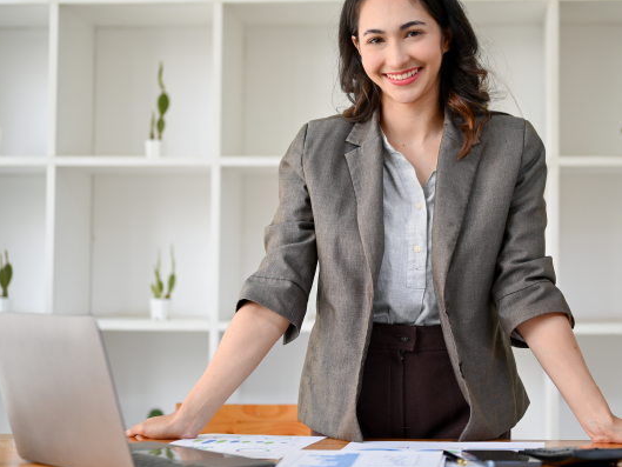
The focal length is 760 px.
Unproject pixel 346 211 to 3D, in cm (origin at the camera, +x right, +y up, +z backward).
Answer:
(7, 4, -145)

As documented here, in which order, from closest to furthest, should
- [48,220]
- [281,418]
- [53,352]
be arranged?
[53,352] < [281,418] < [48,220]

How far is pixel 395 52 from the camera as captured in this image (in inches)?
56.4

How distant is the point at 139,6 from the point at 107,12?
17 centimetres

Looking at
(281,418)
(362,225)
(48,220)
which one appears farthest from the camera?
(48,220)

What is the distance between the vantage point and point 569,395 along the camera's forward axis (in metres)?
1.26

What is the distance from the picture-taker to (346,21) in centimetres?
160

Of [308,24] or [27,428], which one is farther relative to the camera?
[308,24]

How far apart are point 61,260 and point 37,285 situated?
0.39 meters

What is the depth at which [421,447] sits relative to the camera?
1121 millimetres

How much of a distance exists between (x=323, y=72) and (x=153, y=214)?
0.87m

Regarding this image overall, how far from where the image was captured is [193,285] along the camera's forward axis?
3.02 meters

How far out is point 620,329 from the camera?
2.44 metres

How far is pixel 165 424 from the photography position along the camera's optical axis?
4.13 ft

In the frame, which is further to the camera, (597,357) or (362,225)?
(597,357)

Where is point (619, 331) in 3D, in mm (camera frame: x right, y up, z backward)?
(1016, -323, -2440)

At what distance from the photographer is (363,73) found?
162 cm

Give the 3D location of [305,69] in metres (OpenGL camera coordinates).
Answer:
(-0.02, 0.64, -2.97)

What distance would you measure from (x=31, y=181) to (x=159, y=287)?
2.50 feet

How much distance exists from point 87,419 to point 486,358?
2.46 ft

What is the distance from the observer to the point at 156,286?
2.88 meters

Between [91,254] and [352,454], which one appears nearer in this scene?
[352,454]

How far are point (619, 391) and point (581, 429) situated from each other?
204mm
